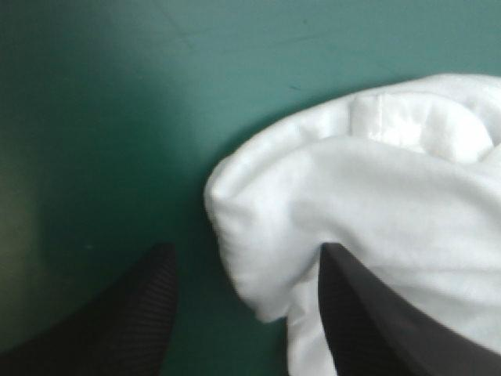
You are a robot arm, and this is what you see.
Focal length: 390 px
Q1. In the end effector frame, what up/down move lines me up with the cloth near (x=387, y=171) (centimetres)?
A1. 2.5 cm up.

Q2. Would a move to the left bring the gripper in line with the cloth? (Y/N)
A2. N.

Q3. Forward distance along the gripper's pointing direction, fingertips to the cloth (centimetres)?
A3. 1.9 cm.

